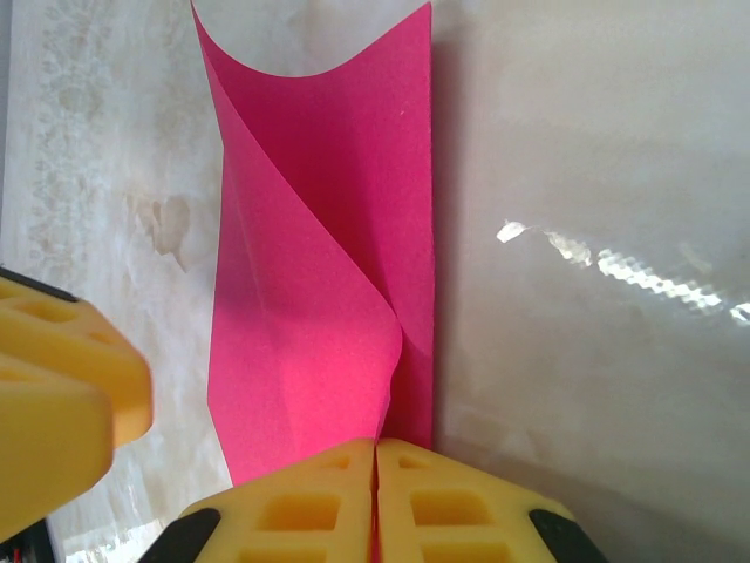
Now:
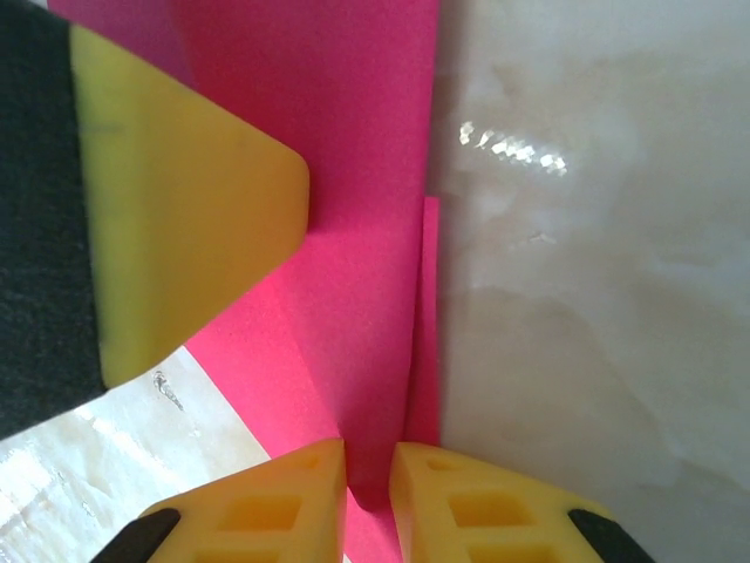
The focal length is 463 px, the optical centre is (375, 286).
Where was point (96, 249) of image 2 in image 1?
moved
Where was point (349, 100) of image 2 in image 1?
[410, 408]
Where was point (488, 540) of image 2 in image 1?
on the gripper
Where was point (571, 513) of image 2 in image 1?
on the gripper
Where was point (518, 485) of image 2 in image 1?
on the gripper
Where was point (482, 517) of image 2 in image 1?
on the gripper
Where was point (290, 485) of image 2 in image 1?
on the gripper
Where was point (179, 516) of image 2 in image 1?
on the gripper
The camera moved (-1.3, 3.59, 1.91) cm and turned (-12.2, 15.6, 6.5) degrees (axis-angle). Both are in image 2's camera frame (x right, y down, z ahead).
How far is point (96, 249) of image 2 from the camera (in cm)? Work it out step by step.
In image 1: it moved, so can't triangulate
Depth ≈ 4.0 cm
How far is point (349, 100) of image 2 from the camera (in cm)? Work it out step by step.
In image 1: (410, 408)
Lens distortion: small
Corrected for the turn = (410, 408) rotated by (12.2, -15.6, -6.5) degrees = (291, 310)
Disparity in y = 310 − 100 = 210 px
Pixels from centre = 310 − 286 = 24 px
Depth = (focal length × move down − pixels from centre × move ahead) ÷ disparity = (463 × 3.59 − 24 × 1.91) ÷ 210 = (1662.17 − 45.84) ÷ 210 = 1616.33 ÷ 210 = 7.7 cm
